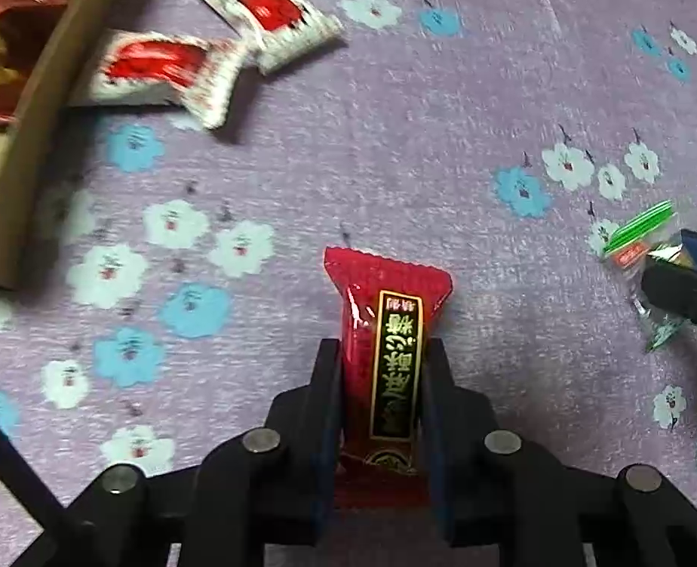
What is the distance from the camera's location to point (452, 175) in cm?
16.3

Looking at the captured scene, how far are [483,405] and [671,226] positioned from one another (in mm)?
125

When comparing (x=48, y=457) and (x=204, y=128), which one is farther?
(x=204, y=128)

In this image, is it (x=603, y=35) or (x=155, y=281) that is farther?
(x=603, y=35)

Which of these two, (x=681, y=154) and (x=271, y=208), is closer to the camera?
(x=271, y=208)

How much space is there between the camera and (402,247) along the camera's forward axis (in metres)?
0.152

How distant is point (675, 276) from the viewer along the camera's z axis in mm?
132

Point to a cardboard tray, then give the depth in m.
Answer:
(4, 186), 0.106 m

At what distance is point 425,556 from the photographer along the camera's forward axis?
12.6 cm

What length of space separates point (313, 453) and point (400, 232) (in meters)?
0.090

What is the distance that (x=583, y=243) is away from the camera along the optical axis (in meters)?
0.165

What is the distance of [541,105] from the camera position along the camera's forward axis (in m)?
0.180

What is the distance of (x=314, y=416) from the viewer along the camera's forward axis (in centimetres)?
9.1

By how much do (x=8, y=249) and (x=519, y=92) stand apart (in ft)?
0.674

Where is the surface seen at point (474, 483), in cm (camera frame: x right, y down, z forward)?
(2.1, 3.5, 7.3)

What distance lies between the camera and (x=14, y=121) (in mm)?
103

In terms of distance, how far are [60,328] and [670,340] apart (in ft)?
0.752

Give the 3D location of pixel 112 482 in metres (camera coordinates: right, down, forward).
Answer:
(-0.041, 0.035, 0.068)
